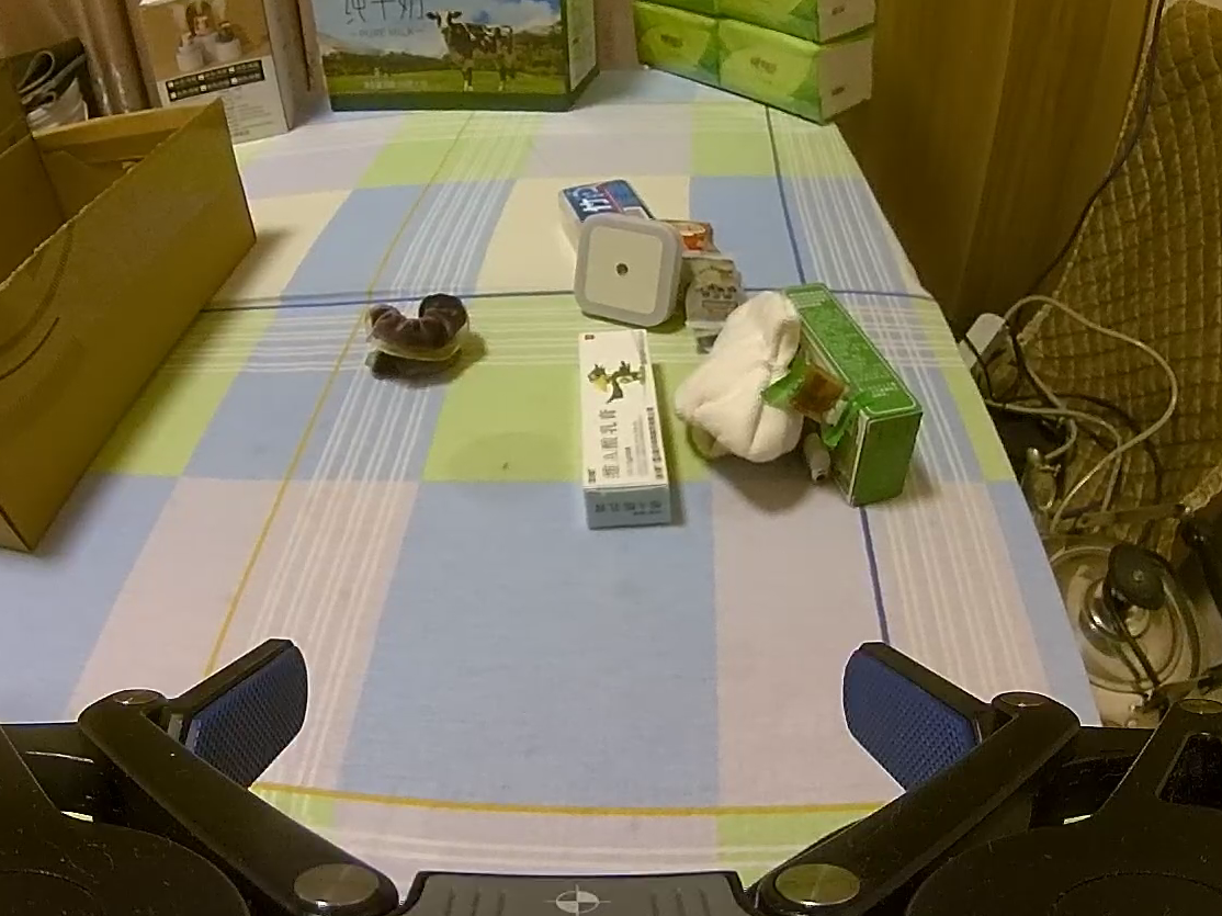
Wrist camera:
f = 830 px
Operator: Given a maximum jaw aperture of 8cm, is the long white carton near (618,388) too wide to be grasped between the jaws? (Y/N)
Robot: N
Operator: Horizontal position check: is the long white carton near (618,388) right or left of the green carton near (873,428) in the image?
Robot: left
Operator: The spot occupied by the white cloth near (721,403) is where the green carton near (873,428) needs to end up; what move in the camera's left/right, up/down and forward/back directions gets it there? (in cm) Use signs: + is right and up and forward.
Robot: -6.7, +1.2, +2.4
